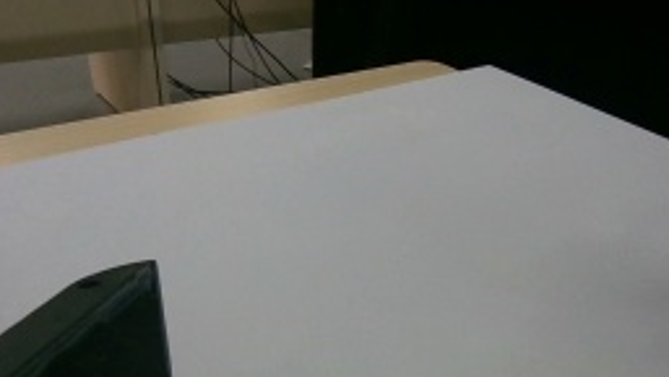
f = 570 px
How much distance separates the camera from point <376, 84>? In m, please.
0.665
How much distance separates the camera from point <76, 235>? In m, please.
0.351
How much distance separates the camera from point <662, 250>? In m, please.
0.358
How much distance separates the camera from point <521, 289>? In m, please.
0.320
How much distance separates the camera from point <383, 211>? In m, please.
0.387
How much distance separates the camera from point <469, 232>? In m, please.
0.370
